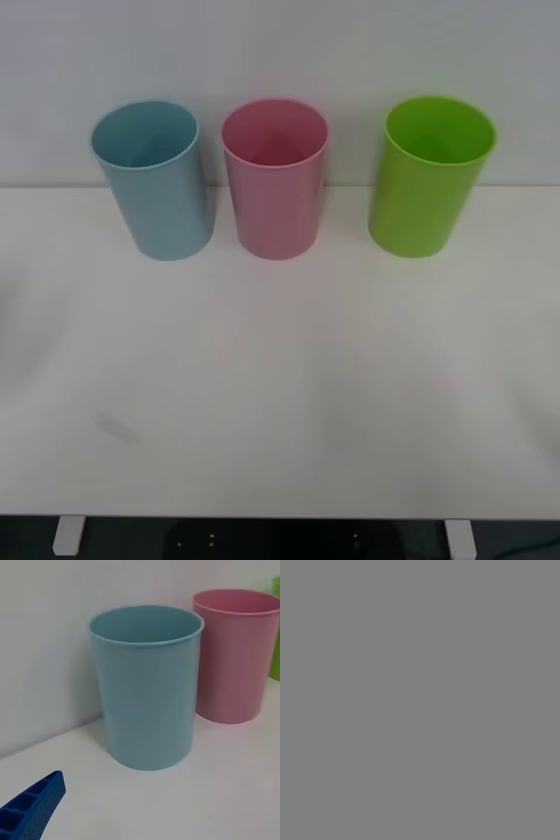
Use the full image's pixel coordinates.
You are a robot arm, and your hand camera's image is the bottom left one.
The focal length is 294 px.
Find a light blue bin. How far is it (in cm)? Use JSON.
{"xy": [147, 693], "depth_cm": 39.6}
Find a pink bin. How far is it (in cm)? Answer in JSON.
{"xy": [233, 659], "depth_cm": 50.5}
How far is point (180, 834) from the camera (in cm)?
38.8
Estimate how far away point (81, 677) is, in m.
0.524
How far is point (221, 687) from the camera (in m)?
0.541
